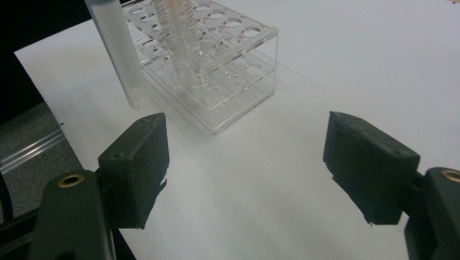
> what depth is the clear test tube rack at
9.5 inches
